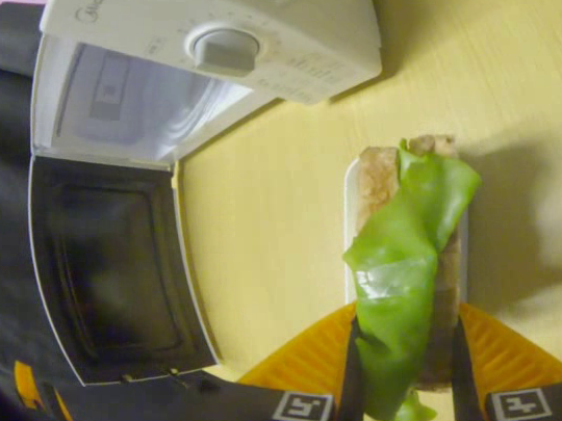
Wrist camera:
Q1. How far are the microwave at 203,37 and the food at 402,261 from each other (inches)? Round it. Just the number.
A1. 7

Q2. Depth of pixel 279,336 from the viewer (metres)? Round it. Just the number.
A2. 0.36

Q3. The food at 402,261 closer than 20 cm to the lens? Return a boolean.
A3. True

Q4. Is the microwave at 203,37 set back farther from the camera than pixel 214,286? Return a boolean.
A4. False

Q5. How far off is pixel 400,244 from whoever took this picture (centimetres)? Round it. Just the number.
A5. 10

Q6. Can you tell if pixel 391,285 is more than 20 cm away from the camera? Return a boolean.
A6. False

